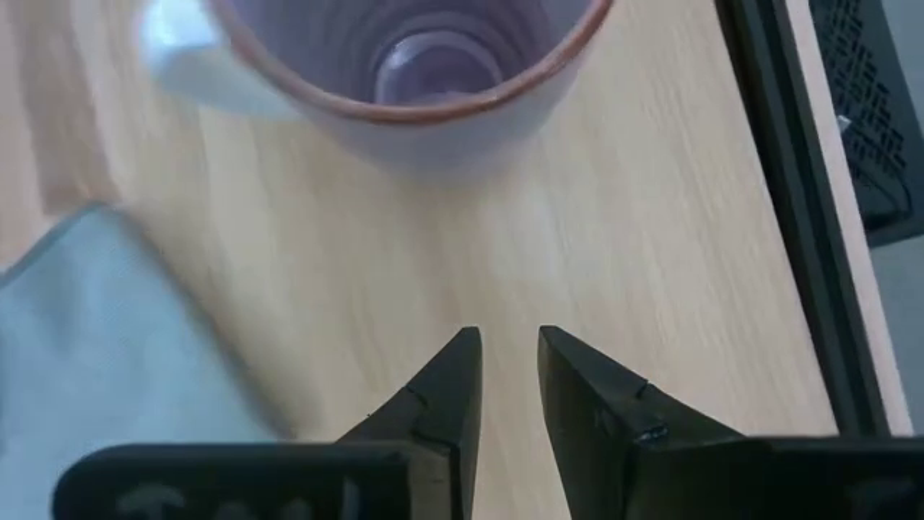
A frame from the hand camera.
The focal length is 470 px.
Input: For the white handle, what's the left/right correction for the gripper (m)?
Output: left 0.082 m
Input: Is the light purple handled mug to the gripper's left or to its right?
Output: left
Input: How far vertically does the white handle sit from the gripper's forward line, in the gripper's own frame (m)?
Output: up 0.065 m
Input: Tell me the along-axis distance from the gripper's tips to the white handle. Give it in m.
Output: 0.033 m
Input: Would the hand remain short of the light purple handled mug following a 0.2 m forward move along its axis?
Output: nope
